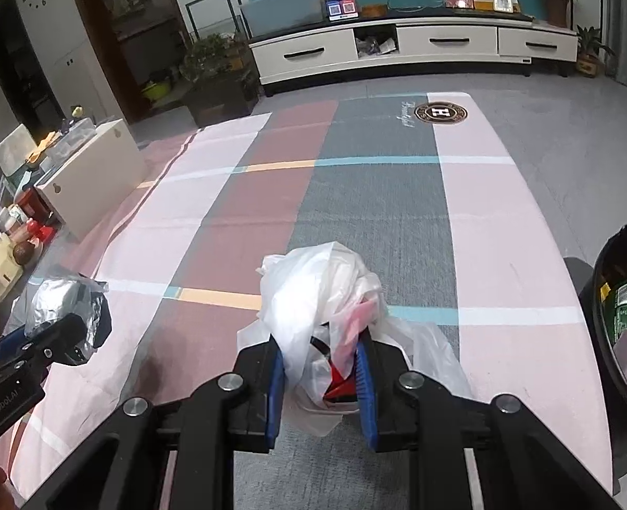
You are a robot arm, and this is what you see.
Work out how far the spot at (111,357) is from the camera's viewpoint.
26.7 centimeters.
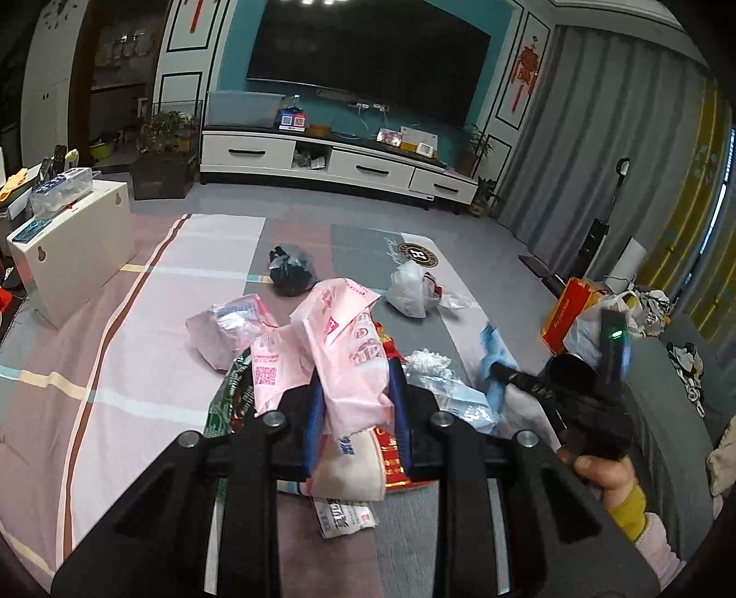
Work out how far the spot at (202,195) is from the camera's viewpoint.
143.6 centimeters.
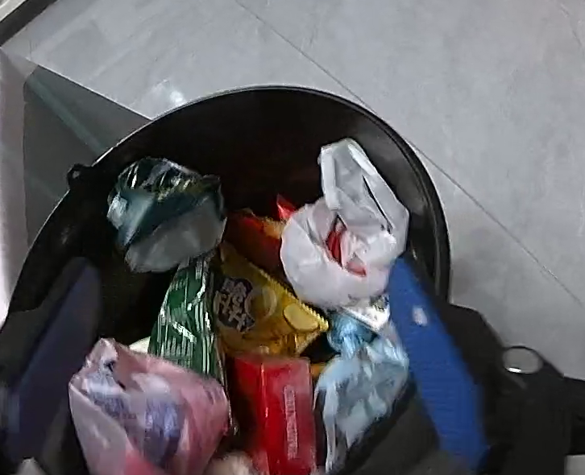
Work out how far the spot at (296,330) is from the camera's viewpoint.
31.6 centimeters.
